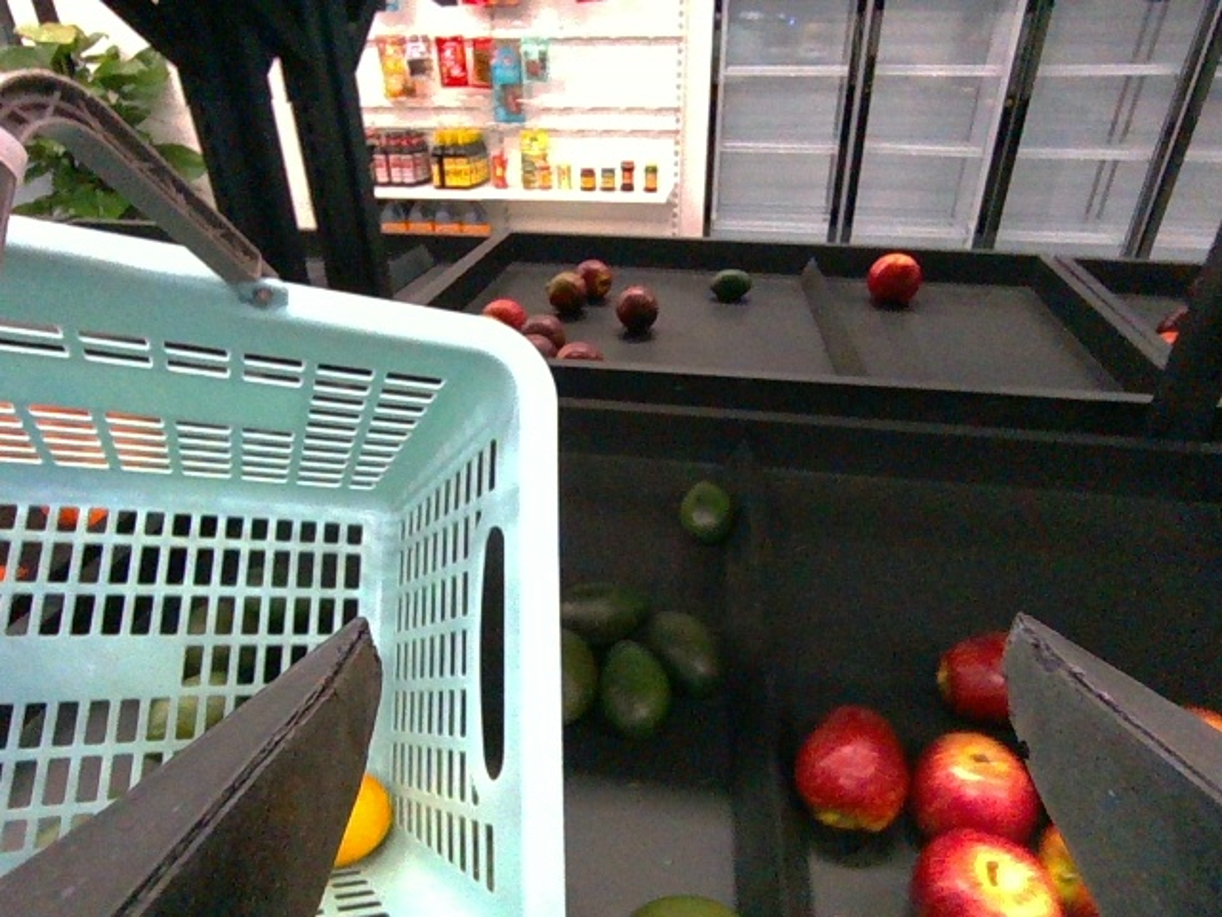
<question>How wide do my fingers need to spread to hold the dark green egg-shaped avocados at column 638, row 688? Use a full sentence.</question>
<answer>To fit around the dark green egg-shaped avocados at column 638, row 688, the fingers should spread 2.7 in.</answer>
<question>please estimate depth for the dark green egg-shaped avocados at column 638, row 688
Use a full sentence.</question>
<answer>The scene depth at the dark green egg-shaped avocados at column 638, row 688 is 24.7 in.</answer>
